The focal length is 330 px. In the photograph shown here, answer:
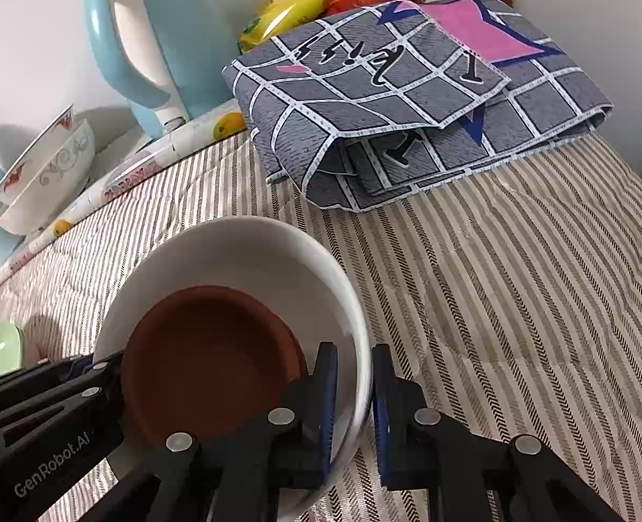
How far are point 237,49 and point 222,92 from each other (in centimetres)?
5.9

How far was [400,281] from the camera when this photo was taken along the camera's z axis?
0.17 meters

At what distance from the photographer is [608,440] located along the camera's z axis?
0.290 feet

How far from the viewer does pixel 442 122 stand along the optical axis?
0.19 meters

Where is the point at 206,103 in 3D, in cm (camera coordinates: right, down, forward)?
(-12.0, -16.1, 29.6)

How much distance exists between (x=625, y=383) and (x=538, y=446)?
10.4 cm

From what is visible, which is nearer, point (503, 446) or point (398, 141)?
point (503, 446)

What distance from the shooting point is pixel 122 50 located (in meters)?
0.19

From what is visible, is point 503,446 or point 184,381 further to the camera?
point 184,381

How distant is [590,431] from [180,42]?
0.42 m

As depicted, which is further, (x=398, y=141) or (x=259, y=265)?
(x=398, y=141)

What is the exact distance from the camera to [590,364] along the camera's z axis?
112mm

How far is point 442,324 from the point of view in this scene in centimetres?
14.7

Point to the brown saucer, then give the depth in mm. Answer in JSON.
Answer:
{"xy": [209, 359], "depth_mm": 121}

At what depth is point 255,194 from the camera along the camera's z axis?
0.770 ft

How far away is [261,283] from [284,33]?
0.22 metres

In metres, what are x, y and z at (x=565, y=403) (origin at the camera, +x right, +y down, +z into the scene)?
(0.109, 0.064, 0.107)

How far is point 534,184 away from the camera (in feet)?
0.57
